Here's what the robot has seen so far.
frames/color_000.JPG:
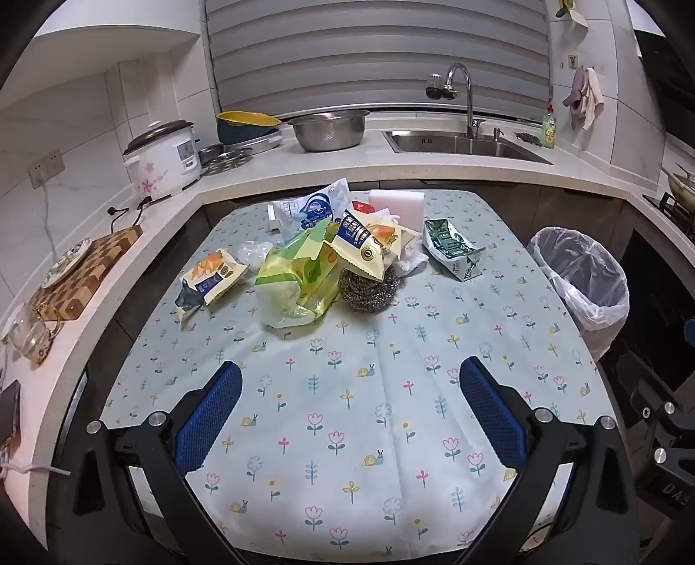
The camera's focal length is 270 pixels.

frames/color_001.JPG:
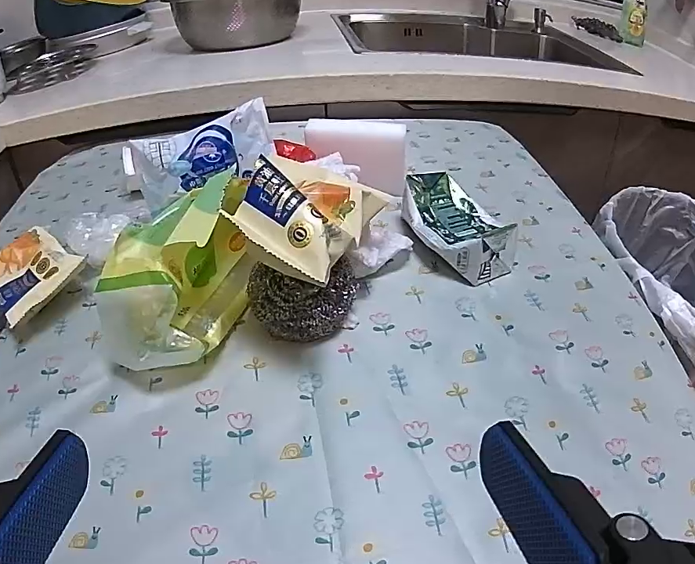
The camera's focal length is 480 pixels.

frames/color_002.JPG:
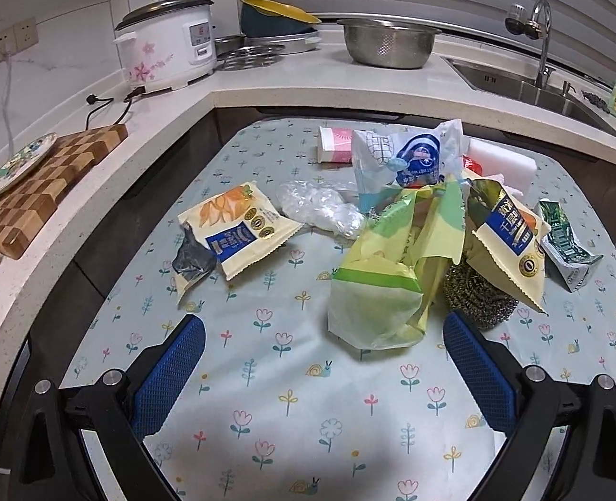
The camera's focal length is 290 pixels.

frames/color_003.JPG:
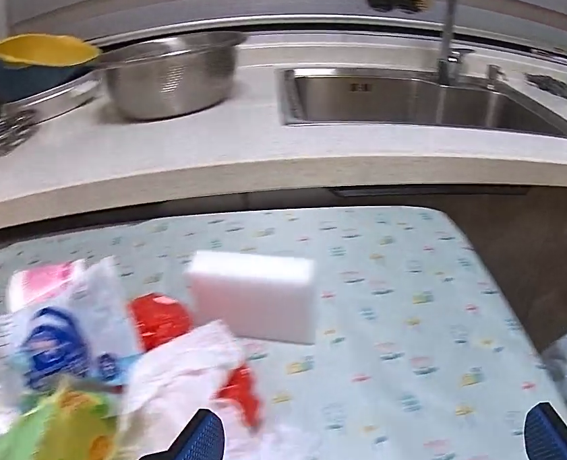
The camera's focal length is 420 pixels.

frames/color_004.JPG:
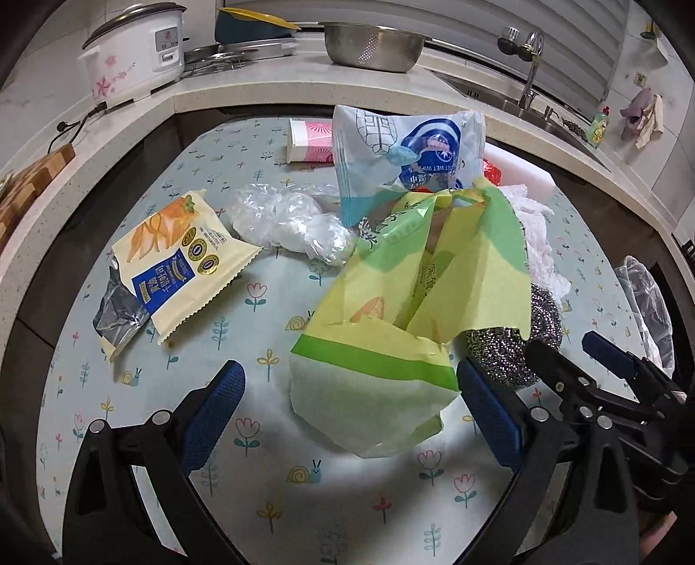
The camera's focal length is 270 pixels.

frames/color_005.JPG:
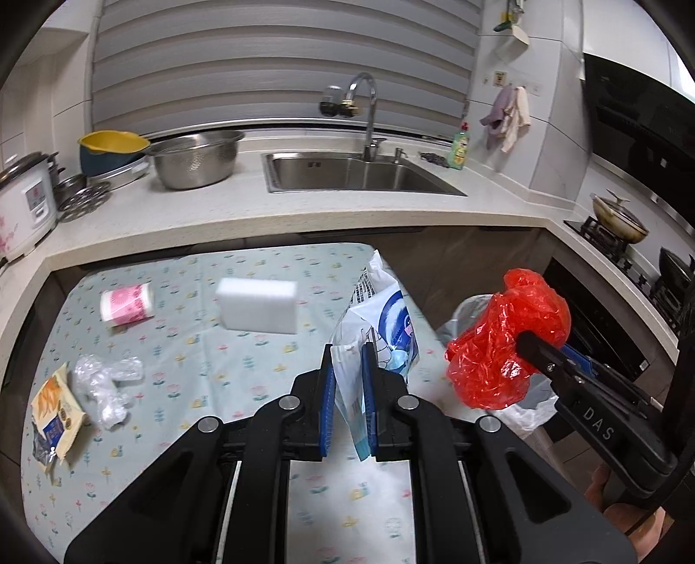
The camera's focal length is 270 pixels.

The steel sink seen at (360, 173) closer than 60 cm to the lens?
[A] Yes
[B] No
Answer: B
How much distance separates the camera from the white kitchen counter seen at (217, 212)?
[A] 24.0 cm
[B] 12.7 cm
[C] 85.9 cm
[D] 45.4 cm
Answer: D
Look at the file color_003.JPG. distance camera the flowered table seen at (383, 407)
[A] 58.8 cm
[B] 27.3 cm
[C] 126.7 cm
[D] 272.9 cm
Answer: B
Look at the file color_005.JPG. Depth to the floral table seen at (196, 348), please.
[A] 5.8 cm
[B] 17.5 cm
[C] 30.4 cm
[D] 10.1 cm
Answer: C
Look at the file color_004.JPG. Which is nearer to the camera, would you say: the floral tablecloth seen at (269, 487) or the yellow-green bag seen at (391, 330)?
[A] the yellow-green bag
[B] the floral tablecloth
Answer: A
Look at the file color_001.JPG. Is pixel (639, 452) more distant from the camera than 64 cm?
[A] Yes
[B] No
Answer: B
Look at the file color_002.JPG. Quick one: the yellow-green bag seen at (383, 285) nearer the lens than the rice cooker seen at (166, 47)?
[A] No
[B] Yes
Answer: B
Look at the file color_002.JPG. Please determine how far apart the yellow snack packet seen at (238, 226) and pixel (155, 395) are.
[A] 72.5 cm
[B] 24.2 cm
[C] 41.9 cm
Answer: B
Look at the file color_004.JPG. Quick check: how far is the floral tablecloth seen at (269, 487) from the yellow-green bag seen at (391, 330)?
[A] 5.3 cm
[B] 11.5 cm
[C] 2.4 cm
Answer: B
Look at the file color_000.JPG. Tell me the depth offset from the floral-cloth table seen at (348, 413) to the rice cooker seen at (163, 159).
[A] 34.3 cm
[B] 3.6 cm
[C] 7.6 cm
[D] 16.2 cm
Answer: A
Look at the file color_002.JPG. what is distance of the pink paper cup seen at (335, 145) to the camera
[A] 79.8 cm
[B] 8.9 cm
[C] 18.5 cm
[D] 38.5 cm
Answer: D
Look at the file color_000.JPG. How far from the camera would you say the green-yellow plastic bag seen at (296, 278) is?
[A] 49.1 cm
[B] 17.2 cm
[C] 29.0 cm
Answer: C
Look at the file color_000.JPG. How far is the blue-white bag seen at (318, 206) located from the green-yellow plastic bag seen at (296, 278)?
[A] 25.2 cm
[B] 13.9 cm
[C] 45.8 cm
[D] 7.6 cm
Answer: B
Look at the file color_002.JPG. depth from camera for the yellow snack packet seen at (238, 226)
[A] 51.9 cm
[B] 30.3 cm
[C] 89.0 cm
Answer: B
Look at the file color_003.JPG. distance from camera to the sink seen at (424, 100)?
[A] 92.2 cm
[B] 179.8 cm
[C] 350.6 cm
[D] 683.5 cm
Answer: A
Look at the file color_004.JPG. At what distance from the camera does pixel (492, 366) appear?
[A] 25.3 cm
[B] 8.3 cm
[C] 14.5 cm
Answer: C
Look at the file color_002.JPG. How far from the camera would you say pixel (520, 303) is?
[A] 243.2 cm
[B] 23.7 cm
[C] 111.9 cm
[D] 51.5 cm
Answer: B
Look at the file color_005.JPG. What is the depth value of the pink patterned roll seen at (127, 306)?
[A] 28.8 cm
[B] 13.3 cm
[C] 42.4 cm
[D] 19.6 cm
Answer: A
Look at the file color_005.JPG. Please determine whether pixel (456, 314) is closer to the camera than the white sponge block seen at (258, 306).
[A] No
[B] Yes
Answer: A
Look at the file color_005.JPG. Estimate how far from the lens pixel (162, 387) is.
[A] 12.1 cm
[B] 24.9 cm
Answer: B
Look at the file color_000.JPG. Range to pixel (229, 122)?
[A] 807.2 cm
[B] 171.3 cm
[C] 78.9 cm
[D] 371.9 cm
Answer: C
